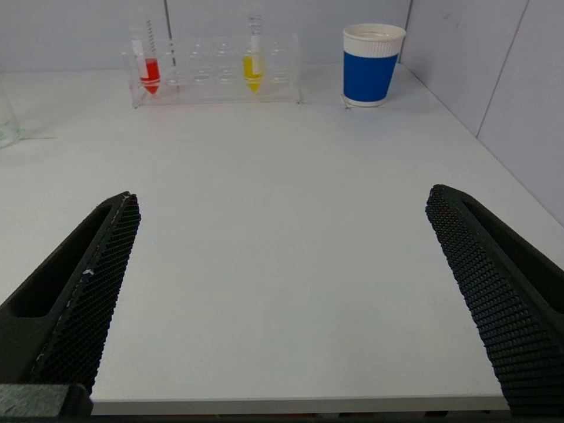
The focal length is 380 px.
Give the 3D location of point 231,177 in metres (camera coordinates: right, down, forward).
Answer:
(-0.052, -0.034, 0.387)

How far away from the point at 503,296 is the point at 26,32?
783mm

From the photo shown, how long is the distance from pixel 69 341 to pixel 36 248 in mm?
276

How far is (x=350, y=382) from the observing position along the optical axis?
0.717 feet

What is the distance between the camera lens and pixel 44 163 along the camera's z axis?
405 mm

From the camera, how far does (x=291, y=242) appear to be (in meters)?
0.313

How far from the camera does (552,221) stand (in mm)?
343

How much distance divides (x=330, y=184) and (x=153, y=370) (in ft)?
0.773

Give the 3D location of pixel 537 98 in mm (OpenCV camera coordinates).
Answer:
(232, -103, 365)

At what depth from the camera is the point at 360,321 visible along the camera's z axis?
0.253 m

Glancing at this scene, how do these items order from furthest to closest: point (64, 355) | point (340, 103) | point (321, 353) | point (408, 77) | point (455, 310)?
1. point (408, 77)
2. point (340, 103)
3. point (455, 310)
4. point (321, 353)
5. point (64, 355)

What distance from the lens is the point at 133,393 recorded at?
0.681 ft

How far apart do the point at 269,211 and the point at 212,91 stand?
27.7 centimetres

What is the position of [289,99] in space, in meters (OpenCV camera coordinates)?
(0.009, -0.158, 0.545)

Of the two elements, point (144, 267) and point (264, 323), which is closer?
point (264, 323)

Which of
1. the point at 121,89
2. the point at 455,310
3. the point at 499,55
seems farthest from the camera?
the point at 121,89

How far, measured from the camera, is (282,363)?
22.6 cm

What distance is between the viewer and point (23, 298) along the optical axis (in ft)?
0.254

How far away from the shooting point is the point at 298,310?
0.850 ft

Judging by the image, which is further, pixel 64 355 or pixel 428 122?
pixel 428 122

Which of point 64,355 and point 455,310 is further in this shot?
point 455,310

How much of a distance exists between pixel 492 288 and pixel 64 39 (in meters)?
0.748

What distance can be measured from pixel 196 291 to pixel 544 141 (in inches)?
12.98
